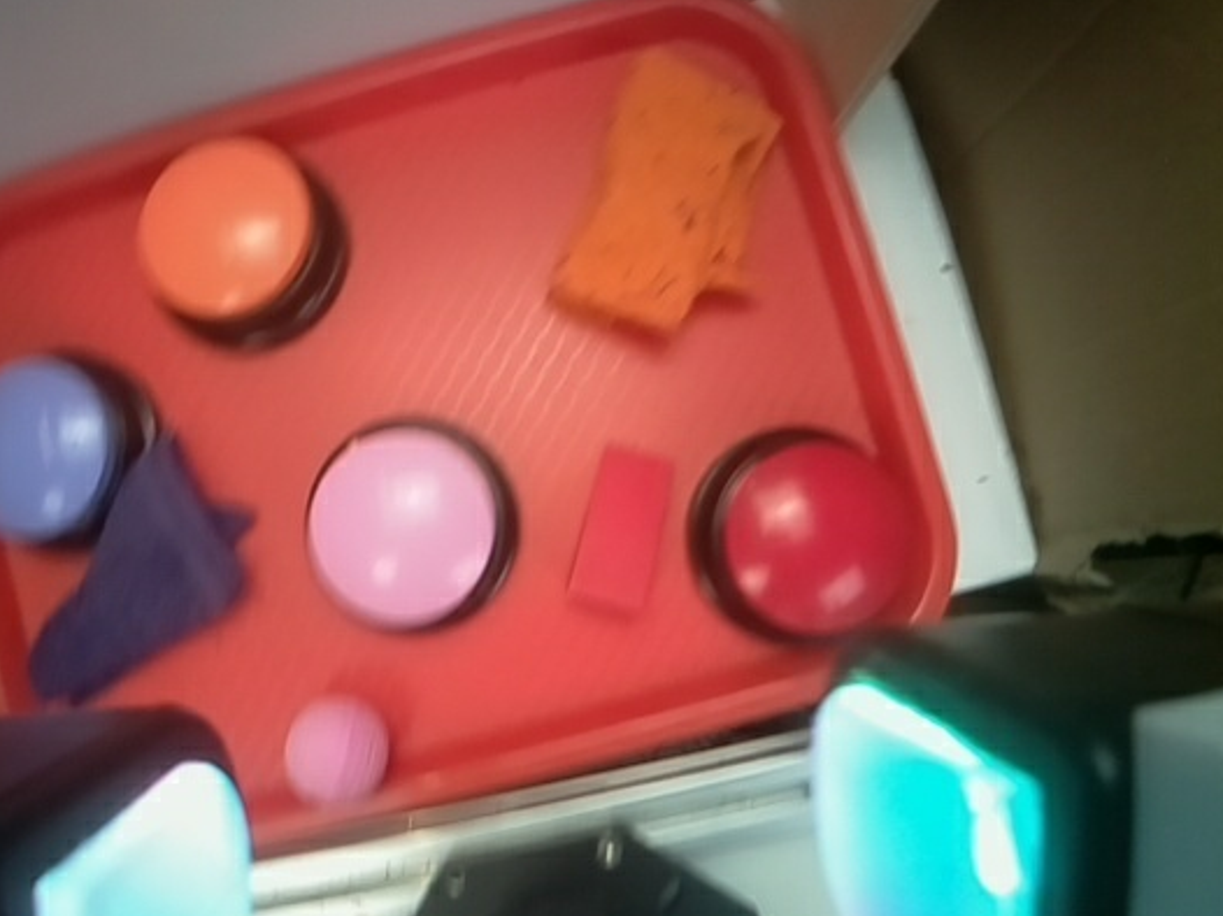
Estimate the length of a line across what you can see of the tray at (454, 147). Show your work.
Real size ≈ 30.8 cm
Edge pixels: (318, 77), (518, 784)
Apparent size = √((518 - 318)² + (784 - 77)²) = 735 px
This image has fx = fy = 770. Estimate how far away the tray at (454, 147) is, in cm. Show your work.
Distance from the camera = focal length · real size / apparent size = 770 · 30.8 / 735 = 32.3 cm
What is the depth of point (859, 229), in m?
0.313
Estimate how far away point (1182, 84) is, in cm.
21.2
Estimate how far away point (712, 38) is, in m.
0.333
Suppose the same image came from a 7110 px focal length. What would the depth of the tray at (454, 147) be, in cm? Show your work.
Distance from the camera = focal length · real size / apparent size = 7110 · 30.8 / 735 = 297.9 cm
